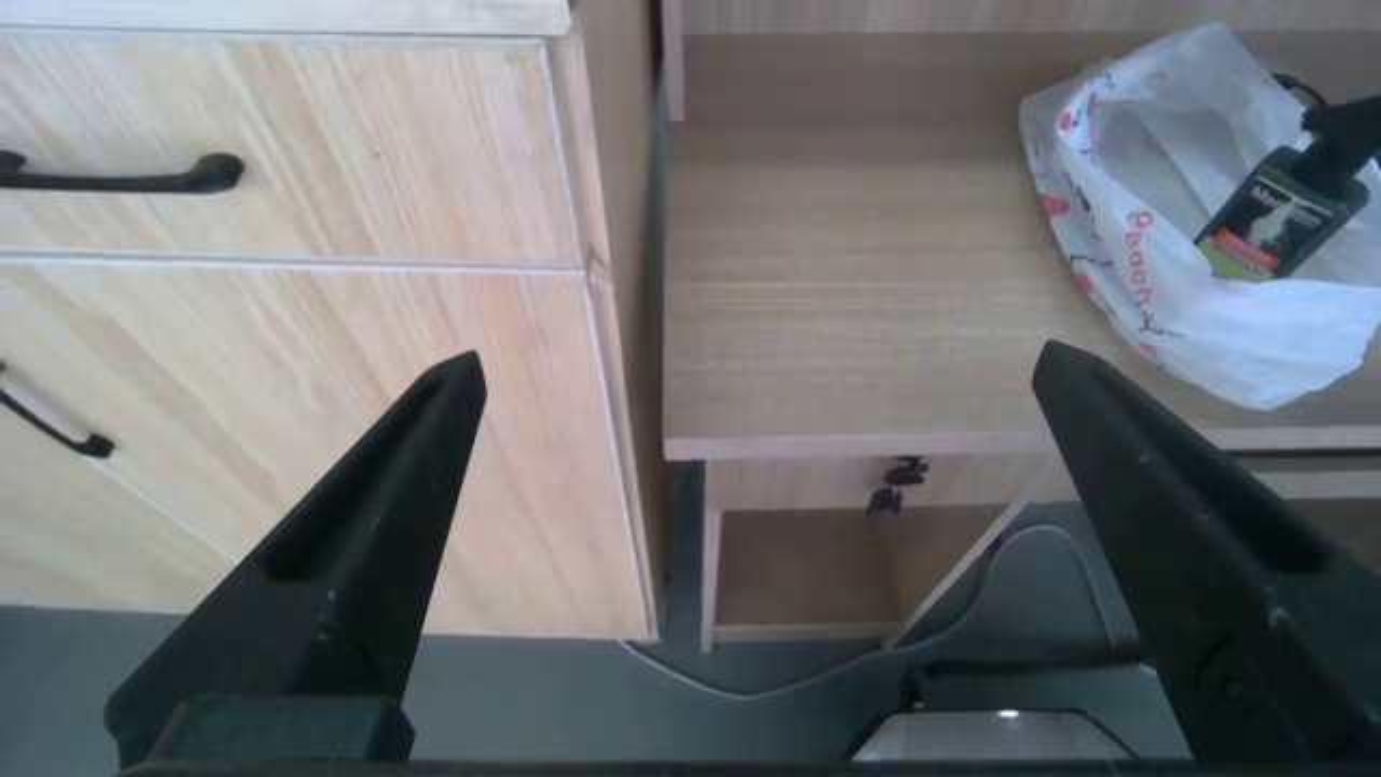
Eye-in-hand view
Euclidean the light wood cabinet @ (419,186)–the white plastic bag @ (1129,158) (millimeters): 590
